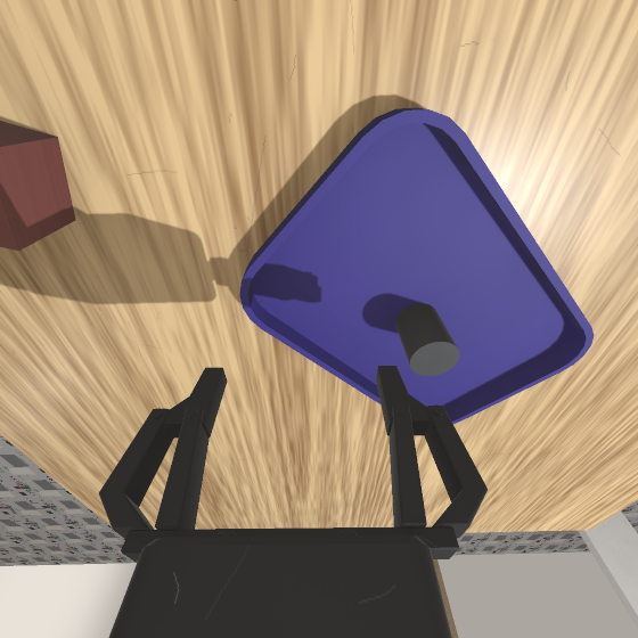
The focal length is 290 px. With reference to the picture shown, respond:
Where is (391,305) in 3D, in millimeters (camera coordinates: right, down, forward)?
(47, -9, 192)

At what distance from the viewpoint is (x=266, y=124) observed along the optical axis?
13.3 centimetres

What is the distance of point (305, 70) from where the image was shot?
0.401ft

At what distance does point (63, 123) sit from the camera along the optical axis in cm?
13.2

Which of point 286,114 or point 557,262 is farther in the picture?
point 557,262

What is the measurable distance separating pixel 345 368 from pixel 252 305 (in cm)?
8.7

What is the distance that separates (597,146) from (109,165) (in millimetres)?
235

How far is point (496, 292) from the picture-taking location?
18.7 centimetres

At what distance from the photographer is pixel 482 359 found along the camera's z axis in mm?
225

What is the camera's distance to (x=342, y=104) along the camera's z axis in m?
0.13

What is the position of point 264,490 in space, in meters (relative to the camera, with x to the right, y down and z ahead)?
(-0.067, 0.212, 0.363)

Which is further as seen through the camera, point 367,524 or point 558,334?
point 367,524

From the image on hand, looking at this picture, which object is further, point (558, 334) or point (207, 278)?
point (558, 334)

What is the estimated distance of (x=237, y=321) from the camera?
202 millimetres

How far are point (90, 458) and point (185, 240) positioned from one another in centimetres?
28.9

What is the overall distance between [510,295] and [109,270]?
0.25 metres

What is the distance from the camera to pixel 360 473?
0.34 meters

